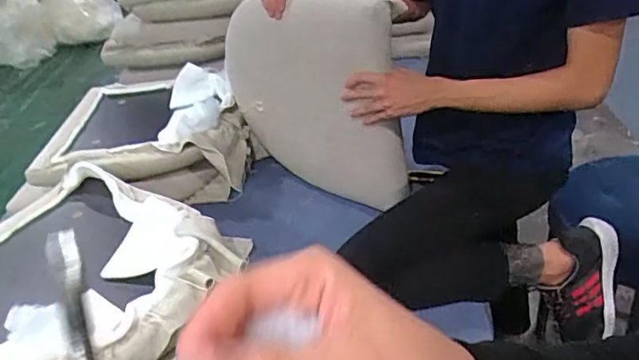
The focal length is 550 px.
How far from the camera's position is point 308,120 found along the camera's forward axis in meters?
1.124

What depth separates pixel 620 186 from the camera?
1.397 meters

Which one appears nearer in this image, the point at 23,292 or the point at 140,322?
the point at 140,322

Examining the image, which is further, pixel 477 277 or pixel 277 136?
pixel 277 136

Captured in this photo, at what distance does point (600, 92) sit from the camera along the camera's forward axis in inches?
33.38

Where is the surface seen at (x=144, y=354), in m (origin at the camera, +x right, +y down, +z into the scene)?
(-0.250, 0.248, 0.796)

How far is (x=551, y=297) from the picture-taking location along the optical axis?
0.986 meters

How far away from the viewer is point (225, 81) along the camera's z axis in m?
1.431

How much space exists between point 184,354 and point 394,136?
838mm

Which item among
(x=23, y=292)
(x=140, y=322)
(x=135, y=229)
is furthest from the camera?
(x=135, y=229)

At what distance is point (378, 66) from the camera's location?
0.990 m

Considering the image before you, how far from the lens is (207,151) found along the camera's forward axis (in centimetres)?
122.4

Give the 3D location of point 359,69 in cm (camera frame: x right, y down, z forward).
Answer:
(7.0, -19.4, 96.7)

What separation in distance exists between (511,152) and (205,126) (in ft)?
2.189

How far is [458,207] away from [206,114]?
1.944ft

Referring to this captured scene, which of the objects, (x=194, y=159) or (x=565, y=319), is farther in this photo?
(x=194, y=159)

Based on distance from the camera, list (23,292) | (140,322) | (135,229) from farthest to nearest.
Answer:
(135,229) → (23,292) → (140,322)

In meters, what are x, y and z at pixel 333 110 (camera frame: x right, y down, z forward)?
(0.026, -0.130, 1.032)

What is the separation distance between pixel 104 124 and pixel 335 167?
2.231ft

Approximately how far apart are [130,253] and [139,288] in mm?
99

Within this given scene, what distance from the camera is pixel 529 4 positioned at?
0.872 meters

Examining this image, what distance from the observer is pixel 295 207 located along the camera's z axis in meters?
1.185

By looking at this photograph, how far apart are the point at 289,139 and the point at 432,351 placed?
101.7 cm
